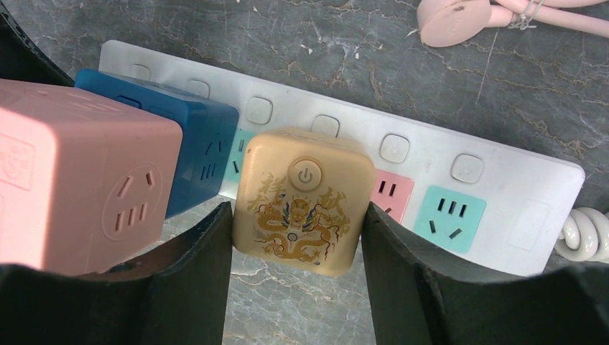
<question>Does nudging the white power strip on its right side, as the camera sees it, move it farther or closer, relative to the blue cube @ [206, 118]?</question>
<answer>closer</answer>
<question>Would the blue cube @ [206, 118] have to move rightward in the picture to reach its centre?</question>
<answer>yes</answer>
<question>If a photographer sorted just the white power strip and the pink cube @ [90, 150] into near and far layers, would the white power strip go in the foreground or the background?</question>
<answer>the background</answer>
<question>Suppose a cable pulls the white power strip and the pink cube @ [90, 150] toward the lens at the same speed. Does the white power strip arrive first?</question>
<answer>no</answer>
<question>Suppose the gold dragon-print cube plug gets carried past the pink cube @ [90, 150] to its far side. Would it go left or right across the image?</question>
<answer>left</answer>
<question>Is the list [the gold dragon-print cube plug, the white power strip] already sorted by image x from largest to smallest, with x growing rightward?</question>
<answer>no</answer>
